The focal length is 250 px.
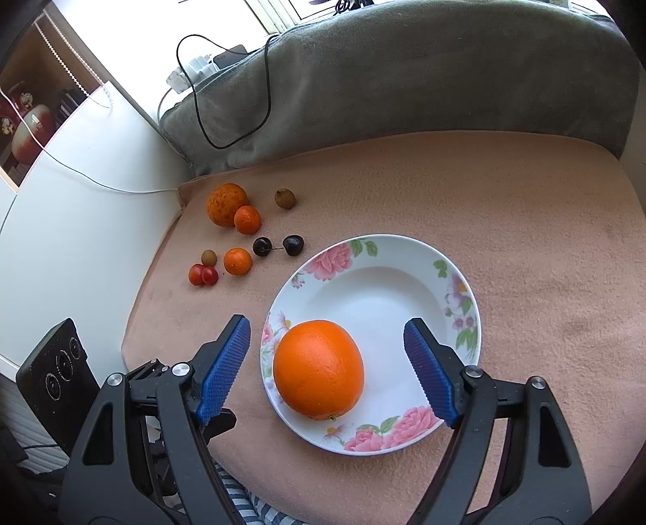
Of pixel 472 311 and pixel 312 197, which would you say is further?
pixel 312 197

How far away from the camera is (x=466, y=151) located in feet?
0.802

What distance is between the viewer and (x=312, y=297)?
0.230 meters

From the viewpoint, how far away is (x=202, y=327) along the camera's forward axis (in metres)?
0.299

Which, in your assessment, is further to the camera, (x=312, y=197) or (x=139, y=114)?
(x=139, y=114)

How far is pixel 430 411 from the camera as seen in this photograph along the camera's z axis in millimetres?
127

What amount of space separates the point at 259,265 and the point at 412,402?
0.776 ft

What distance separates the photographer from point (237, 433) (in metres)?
0.196

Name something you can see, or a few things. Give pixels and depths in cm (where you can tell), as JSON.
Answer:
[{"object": "big orange", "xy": [319, 368], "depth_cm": 14.2}, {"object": "white cabinet", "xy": [81, 226]}, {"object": "white flowered plate", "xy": [380, 258], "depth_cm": 21.5}]

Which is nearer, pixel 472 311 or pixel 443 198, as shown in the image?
pixel 472 311

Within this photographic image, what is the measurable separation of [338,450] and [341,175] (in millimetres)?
310

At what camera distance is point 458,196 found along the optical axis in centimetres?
23.0

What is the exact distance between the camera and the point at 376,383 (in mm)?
174

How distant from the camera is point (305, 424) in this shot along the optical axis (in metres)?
0.154

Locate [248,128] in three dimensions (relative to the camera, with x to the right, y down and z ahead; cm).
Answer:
(-12.4, -20.4, 35.1)

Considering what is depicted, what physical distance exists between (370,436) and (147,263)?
548 mm

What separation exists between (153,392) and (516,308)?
232 millimetres

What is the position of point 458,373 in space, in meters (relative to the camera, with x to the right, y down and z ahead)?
(0.046, 0.041, 0.069)
